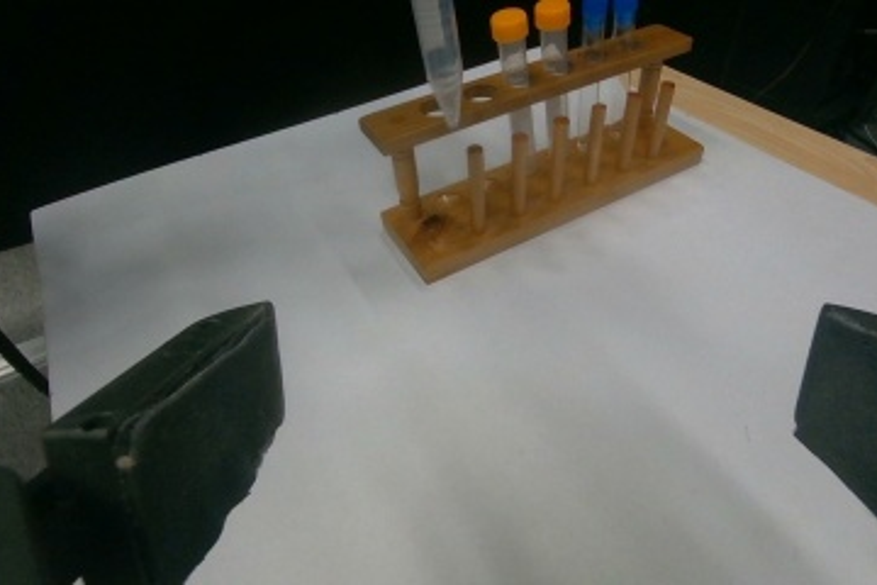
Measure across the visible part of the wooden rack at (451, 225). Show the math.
Real size ≈ 19.5 cm
Opposite edges: (401, 198), (669, 108)
Apparent size = √((669 − 401)² + (198 − 108)²) = 283 px
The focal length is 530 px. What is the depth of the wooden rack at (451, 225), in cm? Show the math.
Depth = focal length × real size ÷ apparent size = 530 × 19.5 ÷ 283 = 36.5 cm
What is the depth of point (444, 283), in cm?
33.1
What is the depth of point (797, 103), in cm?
141.9
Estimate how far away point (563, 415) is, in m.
0.26
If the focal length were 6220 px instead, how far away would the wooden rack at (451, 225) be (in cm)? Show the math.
Depth = focal length × real size ÷ apparent size = 6220 × 19.5 ÷ 283 = 428.6 cm
